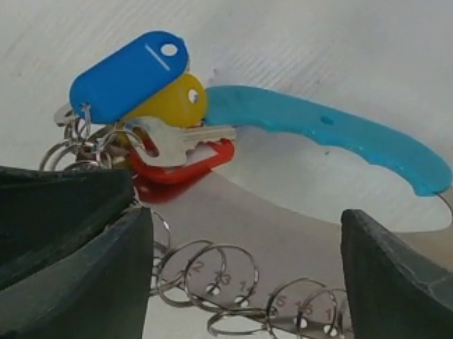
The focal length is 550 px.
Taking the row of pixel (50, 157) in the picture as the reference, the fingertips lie below it.
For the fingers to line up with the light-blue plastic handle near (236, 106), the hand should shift 0.5 centimetres left.
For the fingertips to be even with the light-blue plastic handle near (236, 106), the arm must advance 8.7 centimetres.
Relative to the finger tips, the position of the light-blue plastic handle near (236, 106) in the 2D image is higher.
